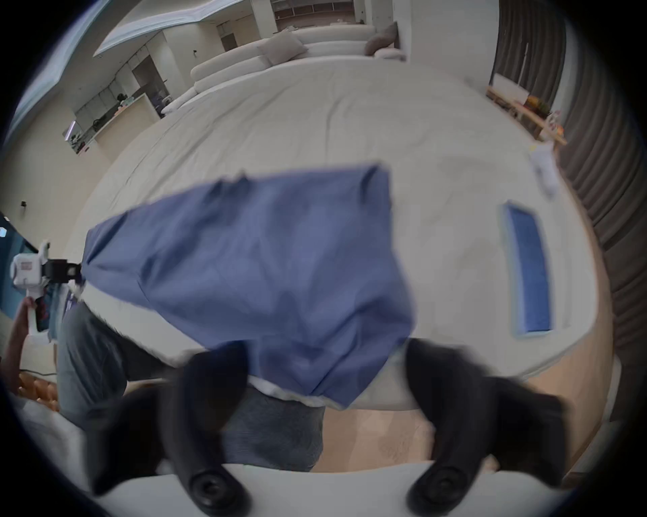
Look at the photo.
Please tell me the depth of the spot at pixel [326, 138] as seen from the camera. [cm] 22
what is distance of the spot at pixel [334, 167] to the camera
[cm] 20
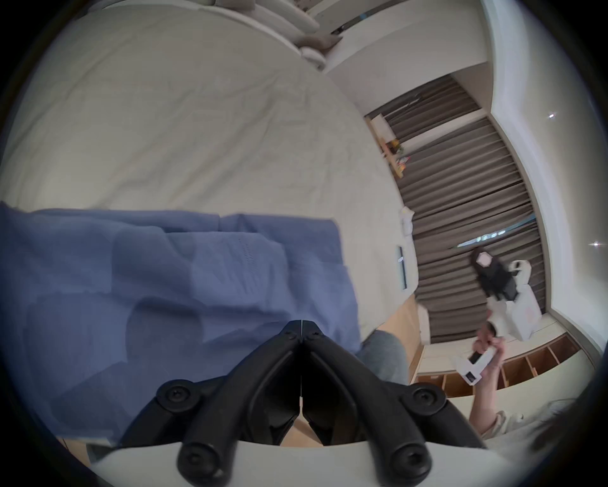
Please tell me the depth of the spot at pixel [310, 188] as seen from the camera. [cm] 25
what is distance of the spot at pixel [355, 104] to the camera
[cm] 160
